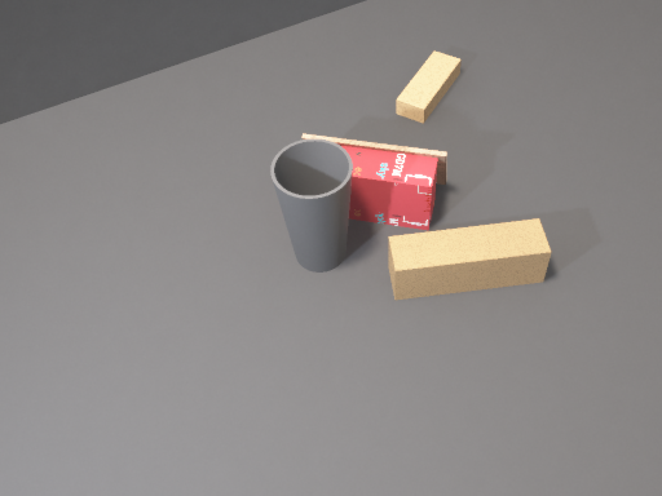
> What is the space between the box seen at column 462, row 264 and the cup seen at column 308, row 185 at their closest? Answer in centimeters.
3.8 cm
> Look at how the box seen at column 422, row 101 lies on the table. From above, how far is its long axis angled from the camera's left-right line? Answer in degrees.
59 degrees
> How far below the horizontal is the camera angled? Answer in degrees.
52 degrees
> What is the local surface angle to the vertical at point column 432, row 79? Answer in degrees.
90 degrees
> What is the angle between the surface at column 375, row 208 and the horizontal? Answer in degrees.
90 degrees
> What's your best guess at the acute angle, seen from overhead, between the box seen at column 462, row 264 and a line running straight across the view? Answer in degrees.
6 degrees
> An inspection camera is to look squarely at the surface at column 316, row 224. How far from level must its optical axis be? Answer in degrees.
5 degrees
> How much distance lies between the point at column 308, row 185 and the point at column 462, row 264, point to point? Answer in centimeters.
15.2 cm
